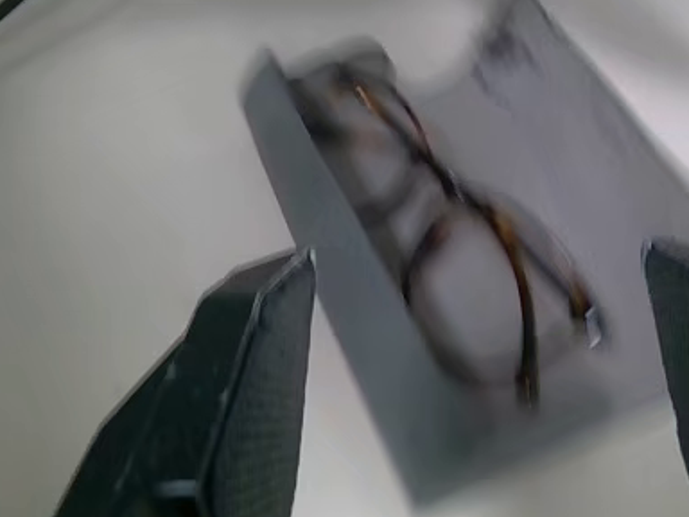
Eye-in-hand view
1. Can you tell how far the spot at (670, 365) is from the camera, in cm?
9.2 centimeters
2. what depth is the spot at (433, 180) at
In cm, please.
24.3 centimeters
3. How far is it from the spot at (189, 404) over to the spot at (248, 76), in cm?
22.2 centimeters
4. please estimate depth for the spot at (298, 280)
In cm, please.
9.2 centimeters
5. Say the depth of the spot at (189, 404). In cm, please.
6.7 centimeters
